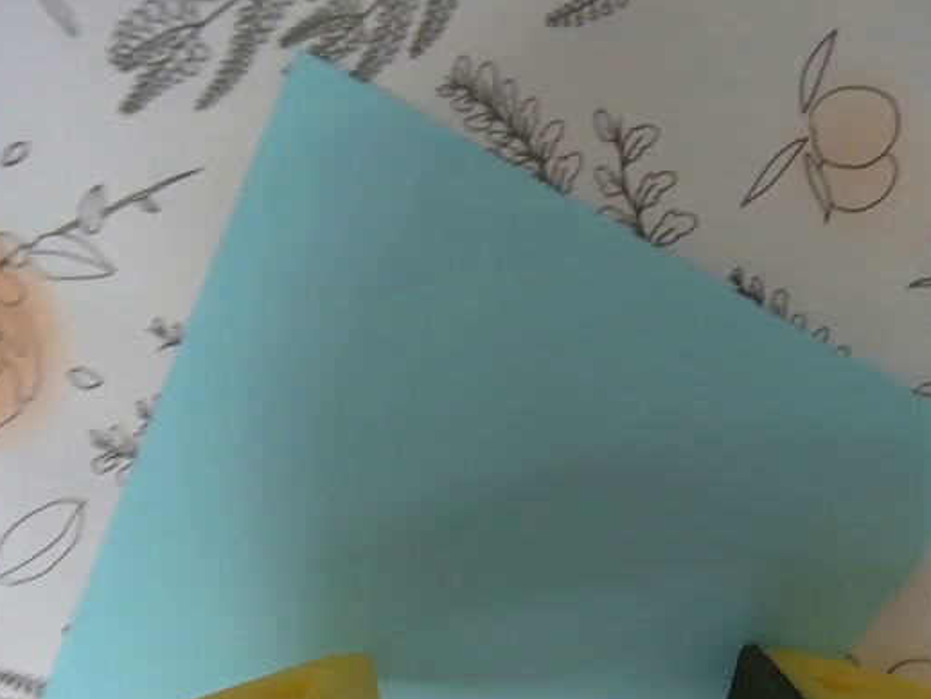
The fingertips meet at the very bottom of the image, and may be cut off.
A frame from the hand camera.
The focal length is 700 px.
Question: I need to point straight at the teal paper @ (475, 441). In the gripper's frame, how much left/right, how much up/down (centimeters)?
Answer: 1.1 left / 3.0 up

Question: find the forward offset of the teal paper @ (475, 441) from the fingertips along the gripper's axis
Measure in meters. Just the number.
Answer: 0.011

